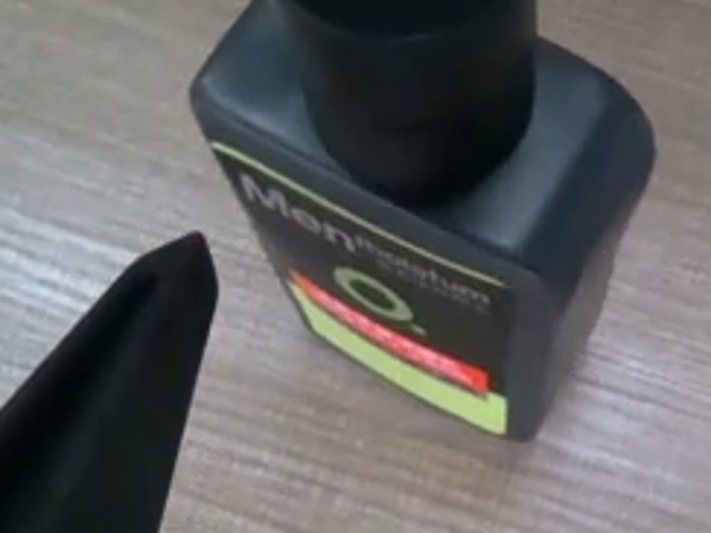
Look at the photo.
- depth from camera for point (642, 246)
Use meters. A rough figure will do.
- 0.23 meters
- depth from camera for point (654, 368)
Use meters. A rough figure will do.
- 0.21 meters
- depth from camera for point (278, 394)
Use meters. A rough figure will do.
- 0.22 meters
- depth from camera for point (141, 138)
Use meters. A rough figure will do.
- 0.25 meters
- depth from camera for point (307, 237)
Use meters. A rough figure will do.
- 0.16 meters
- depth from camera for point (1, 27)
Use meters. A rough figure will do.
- 0.27 meters
